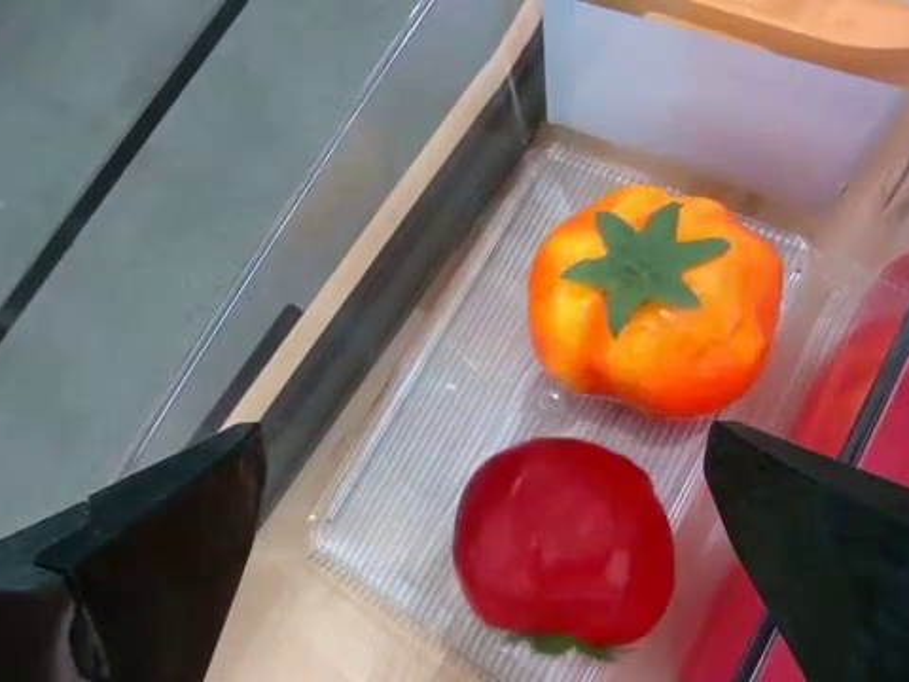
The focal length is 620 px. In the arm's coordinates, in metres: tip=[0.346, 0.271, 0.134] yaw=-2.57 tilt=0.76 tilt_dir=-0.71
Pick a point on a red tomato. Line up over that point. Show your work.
Red tomato: pixel (563, 542)
Spot straight below the gripper: (536, 504)
Offset right in the image ≈ 0.007 m
Offset up in the image ≈ -0.010 m
Image right, in the arm's axes = (cos(yaw), sin(yaw)) = (cos(-2.57), sin(-2.57)) = (-0.841, -0.541)
Image up, in the arm's axes = (-sin(yaw), cos(yaw)) = (0.541, -0.841)
Move = offset right × image right + offset up × image up = 0.007 × (-0.841, -0.541) + (-0.010) × (0.541, -0.841) = (-0.011, 0.005) m
Goal = tip + move = (0.346, 0.271) + (-0.011, 0.005) = (0.335, 0.276) m
Length of the move = √((-0.011)² + 0.005²) = 0.012 m
Lined up before moving (within 0.02 m)? 0.012 < 0.02, so yes
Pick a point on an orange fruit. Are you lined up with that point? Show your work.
Orange fruit: pixel (650, 302)
Spot straight below the gripper: (536, 504)
Offset right in the image ≈ 0.038 m
Offset up in the image ≈ 0.057 m
Image right, in the arm's axes = (cos(yaw), sin(yaw)) = (cos(-2.57), sin(-2.57)) = (-0.841, -0.541)
Image up, in the arm's axes = (-sin(yaw), cos(yaw)) = (0.541, -0.841)
Move = offset right × image right + offset up × image up = 0.038 × (-0.841, -0.541) + 0.057 × (0.541, -0.841) = (-0.001, -0.068) m
Goal = tip + move = (0.346, 0.271) + (-0.001, -0.068) = (0.345, 0.203) m
Length of the move = √((-0.001)² + (-0.068)²) = 0.068 m
Lined up (within 0.02 m)? 0.068 ≥ 0.02, so no
